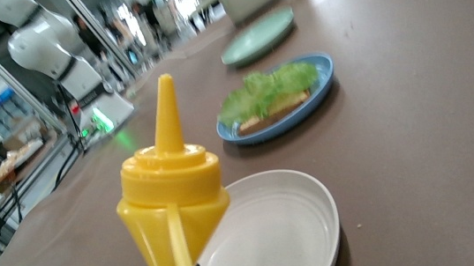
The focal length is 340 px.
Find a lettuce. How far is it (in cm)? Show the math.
Pixel: (248, 101)
Edge pixels: (219, 121), (305, 63)
Span in pixels = sqrt((305 - 219)^2 + (121 - 63)^2) = 104 px
Physical span ≈ 15.9 cm
Depth = focal length * physical span / span in pixels = 340 * 15.9 / 104 = 52.0 cm
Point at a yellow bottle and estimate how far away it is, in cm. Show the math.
Pixel: (176, 200)
Edge pixels: (123, 221), (217, 223)
Span in pixels = sqrt((217 - 123)^2 + (223 - 221)^2) = 94 px
Physical span ≈ 3.5 cm
Depth = focal length * physical span / span in pixels = 340 * 3.5 / 94 = 12.7 cm
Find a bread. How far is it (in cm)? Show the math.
Pixel: (253, 123)
Edge pixels: (238, 132), (309, 97)
Span in pixels = sqrt((309 - 238)^2 + (132 - 97)^2) = 79 px
Physical span ≈ 11.1 cm
Depth = focal length * physical span / span in pixels = 340 * 11.1 / 79 = 47.8 cm
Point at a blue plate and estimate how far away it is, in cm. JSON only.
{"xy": [320, 61], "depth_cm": 50.8}
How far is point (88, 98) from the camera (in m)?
1.121
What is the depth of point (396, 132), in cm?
33.6
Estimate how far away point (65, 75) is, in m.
1.077
